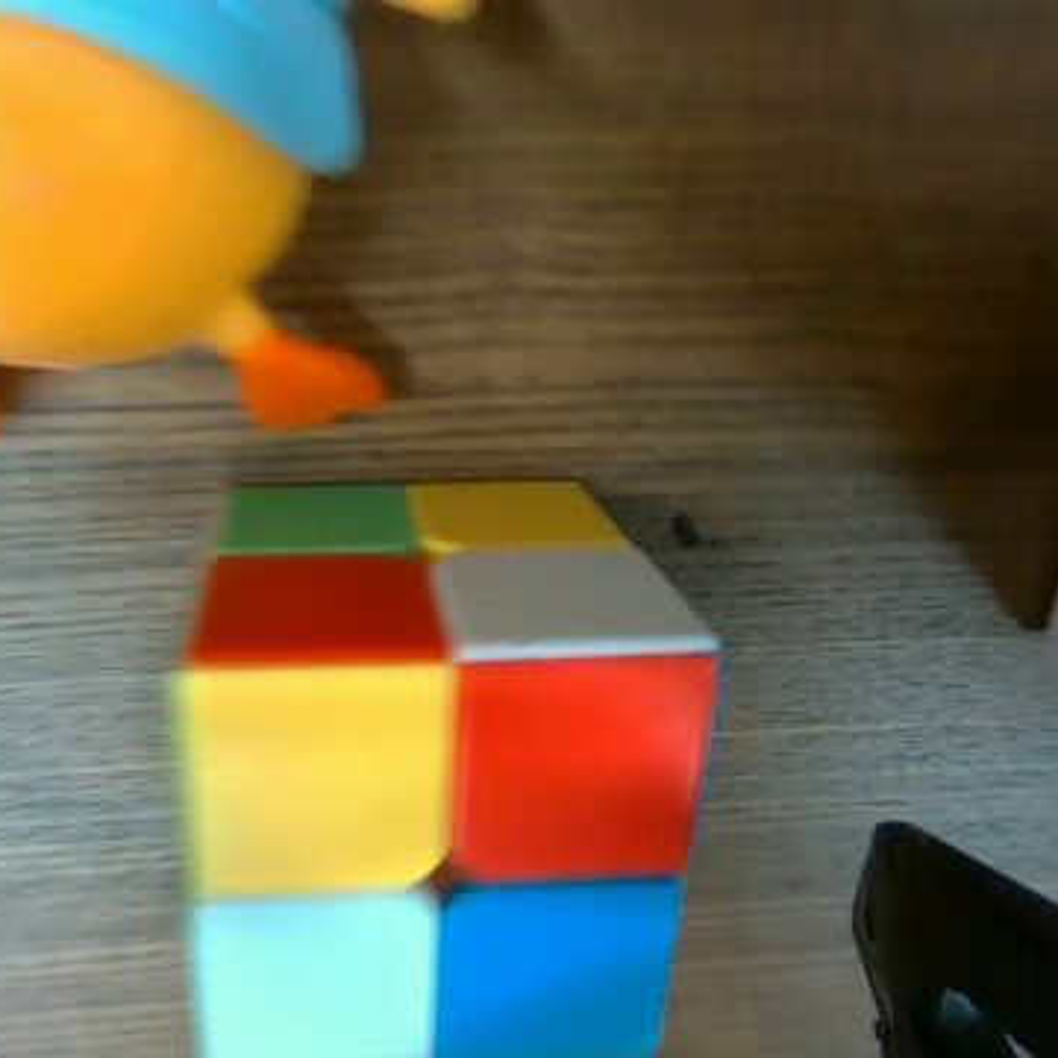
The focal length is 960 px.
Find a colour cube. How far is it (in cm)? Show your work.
Position in the image: (448, 695)
Endpoints: (186, 769), (703, 769)
Size in the image = 703 − 186 = 517 px
Real size ≈ 4.9 cm
Depth = focal length × real size ÷ size in the image = 960 × 4.9 ÷ 517 = 9.1 cm
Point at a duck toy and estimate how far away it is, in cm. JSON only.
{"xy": [30, 163], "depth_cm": 7.2}
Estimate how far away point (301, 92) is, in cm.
8.6
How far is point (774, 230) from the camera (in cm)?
12.2
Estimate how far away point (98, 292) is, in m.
0.081
